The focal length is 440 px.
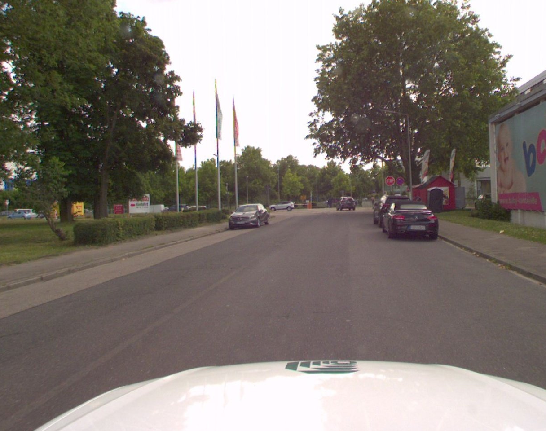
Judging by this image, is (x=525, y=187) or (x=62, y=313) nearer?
(x=62, y=313)

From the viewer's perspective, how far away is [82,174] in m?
36.9

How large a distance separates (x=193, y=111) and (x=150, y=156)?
273 inches

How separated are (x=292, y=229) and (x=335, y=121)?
852 inches

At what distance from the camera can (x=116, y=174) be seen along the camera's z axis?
35.8m

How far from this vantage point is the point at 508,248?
11.5 m

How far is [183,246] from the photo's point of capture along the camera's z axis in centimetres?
1717

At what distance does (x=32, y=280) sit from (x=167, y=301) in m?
5.02

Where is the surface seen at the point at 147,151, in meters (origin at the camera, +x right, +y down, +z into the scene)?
(-8.95, -4.64, 32.38)

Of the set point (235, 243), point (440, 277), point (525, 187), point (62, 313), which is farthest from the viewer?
point (525, 187)

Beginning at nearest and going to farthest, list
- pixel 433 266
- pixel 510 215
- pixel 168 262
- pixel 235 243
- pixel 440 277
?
pixel 440 277 < pixel 433 266 < pixel 168 262 < pixel 235 243 < pixel 510 215

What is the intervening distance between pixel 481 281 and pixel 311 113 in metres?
42.5

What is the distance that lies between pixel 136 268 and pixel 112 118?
2852 centimetres

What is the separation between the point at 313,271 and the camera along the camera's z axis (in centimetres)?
902

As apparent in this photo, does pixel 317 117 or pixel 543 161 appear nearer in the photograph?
pixel 543 161

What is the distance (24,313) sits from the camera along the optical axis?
7.21 m

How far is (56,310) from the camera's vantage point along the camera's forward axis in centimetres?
712

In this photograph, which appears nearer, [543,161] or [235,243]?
[235,243]

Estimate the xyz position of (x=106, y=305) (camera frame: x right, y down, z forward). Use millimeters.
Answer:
(-2538, 1362, 7110)

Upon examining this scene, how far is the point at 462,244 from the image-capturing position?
13141mm

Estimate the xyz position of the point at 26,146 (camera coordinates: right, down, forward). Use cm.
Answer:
(-1139, -323, 2145)

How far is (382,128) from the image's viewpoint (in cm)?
3864

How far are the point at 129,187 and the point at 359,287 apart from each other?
3801 cm
